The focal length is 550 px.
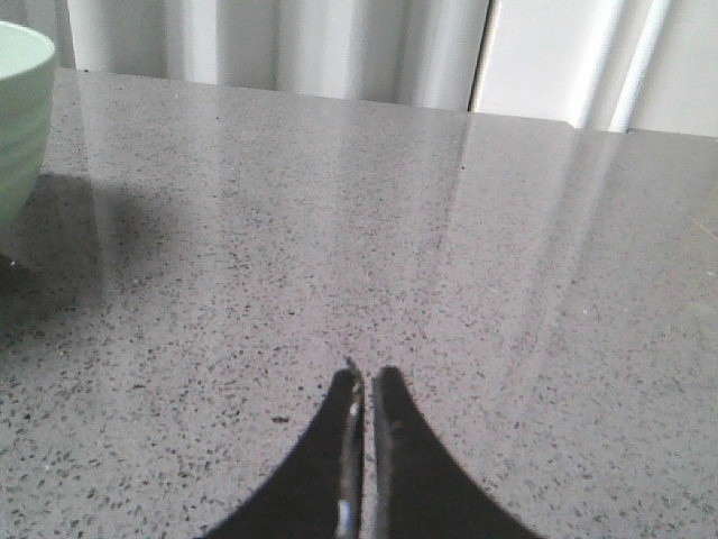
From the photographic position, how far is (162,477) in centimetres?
17.3

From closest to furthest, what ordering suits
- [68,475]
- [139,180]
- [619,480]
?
[68,475] → [619,480] → [139,180]

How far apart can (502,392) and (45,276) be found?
21.3 cm

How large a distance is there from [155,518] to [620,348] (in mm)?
212

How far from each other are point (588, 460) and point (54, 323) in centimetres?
21.6

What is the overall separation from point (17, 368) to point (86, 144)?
253 millimetres

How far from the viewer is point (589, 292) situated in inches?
12.13

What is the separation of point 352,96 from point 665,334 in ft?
1.482

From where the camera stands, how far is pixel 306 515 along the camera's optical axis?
6.6cm

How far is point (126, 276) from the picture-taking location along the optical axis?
0.876 feet

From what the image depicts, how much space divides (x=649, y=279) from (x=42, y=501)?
1.045 ft

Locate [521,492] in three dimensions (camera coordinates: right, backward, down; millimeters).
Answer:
(52, -184, 78)

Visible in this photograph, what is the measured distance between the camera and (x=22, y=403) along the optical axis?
0.192 m

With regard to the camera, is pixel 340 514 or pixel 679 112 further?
pixel 679 112

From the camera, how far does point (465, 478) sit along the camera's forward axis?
0.076 metres

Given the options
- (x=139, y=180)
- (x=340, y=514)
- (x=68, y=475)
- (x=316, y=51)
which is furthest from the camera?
(x=316, y=51)

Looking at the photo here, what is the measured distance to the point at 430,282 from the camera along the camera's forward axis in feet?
0.972

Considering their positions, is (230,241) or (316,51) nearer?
(230,241)

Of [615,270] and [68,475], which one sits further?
[615,270]

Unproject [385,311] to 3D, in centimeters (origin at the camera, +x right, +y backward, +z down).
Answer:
(1.1, -26.7, 2.6)

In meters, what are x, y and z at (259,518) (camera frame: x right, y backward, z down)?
(-0.012, -0.066, 0.031)

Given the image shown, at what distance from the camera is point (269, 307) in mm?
259

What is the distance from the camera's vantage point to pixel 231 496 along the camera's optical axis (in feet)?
0.556
